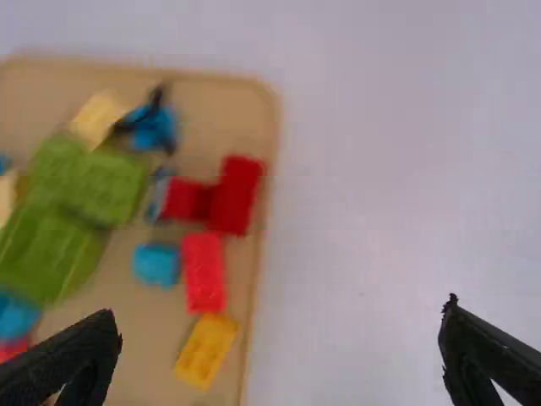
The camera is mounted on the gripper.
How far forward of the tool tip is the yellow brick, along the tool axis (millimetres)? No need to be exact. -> 114
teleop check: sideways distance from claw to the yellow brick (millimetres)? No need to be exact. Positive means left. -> 59
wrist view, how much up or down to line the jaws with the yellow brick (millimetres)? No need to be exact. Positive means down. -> 146
